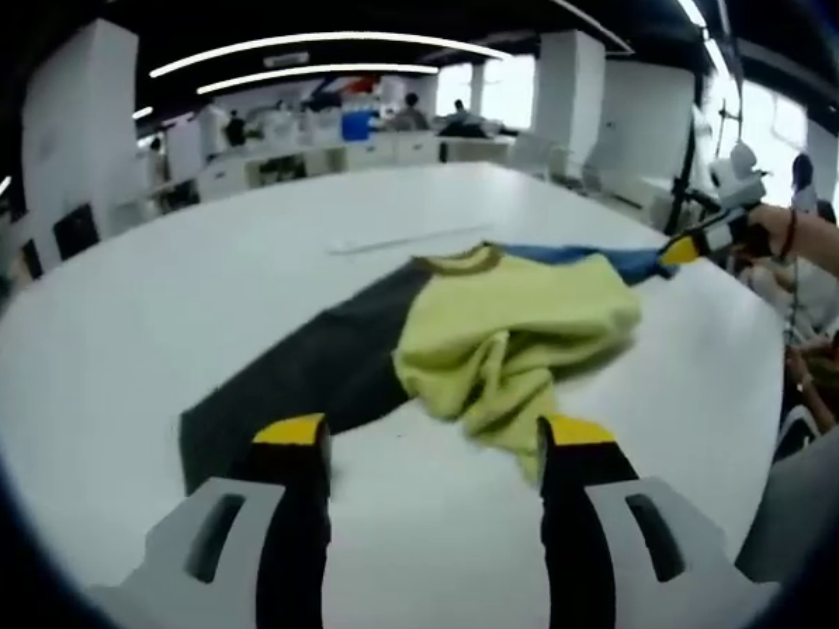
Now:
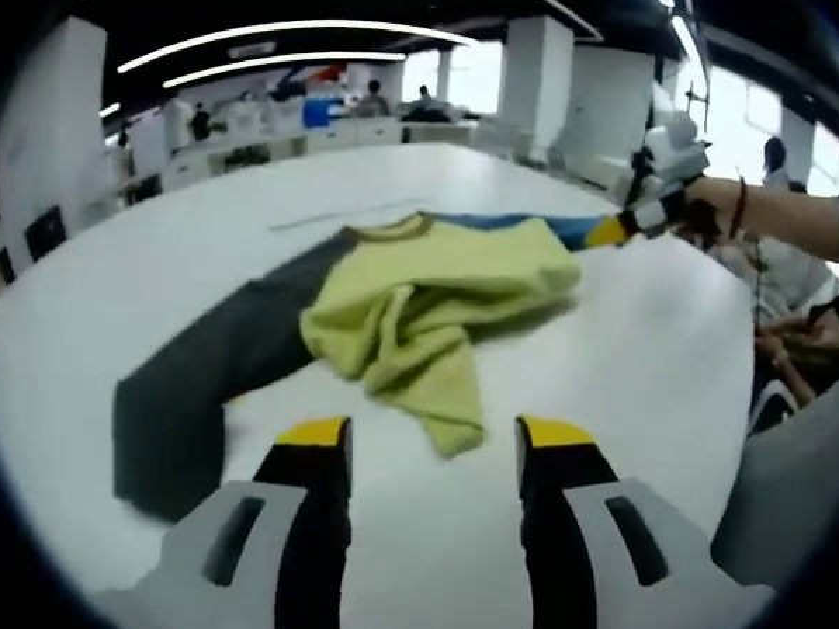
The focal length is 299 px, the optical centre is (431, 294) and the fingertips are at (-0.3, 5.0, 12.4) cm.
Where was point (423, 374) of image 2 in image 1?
[518, 415]
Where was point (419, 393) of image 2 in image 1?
[515, 433]
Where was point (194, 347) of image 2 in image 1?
[274, 380]
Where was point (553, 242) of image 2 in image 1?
[615, 279]
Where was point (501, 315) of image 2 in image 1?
[580, 356]
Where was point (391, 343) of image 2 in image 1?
[494, 387]
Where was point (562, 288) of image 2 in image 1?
[629, 328]
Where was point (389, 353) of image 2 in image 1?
[492, 397]
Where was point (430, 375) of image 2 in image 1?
[524, 416]
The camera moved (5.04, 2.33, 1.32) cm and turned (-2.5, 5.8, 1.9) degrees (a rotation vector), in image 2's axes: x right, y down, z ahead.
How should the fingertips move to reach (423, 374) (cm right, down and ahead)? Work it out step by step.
In image 1: (518, 415)
Lens distortion: too large to triangulate
Depth: about 19.2 cm
Right of the camera = (x - centre x) * depth / focal length = (423 - 431) * 19.2 / 299 = -0.5 cm
Down from the camera = (y - centre y) * depth / focal length = (374 - 294) * 19.2 / 299 = 5.1 cm
Offset = (right, down, depth) - fingertips = (-0.5, 5.1, 19.2) - (-0.3, 5.0, 12.4) = (-0.2, 0.1, 6.8) cm
Between the fingers? no
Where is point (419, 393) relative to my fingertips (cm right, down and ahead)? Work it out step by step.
In image 1: (515, 433)
Lens distortion: too large to triangulate
Depth: about 18.3 cm
Right of the camera: about -0.8 cm
Down from the camera: about 6.3 cm
Offset = (right, down, depth) - fingertips = (-0.8, 6.3, 18.3) - (-0.3, 5.0, 12.4) = (-0.5, 1.3, 5.9) cm
Between the fingers? no
